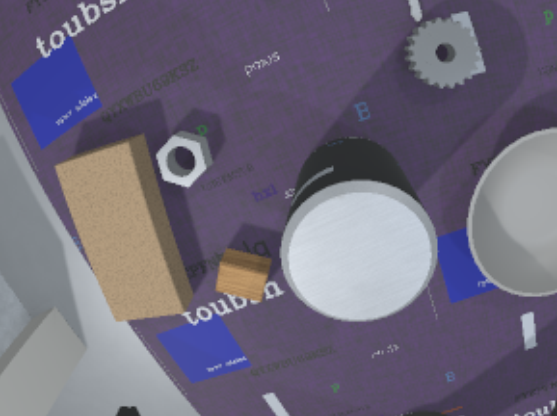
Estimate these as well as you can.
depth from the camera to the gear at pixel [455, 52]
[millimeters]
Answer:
232 millimeters
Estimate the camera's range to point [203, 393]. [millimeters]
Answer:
376 millimeters
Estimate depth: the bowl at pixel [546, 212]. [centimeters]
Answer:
27 centimeters
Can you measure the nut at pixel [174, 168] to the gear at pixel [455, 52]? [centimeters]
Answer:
20 centimeters
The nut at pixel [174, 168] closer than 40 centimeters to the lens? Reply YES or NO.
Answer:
YES
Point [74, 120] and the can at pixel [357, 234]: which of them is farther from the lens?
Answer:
point [74, 120]
